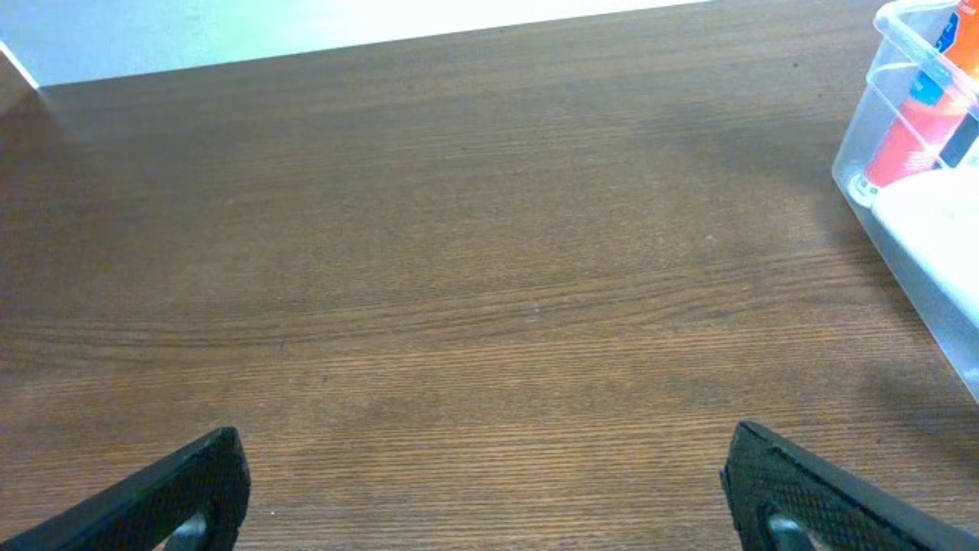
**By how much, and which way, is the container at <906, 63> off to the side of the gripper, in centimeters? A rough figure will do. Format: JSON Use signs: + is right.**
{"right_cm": 21}

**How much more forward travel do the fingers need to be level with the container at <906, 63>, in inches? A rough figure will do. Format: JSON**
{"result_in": 8}

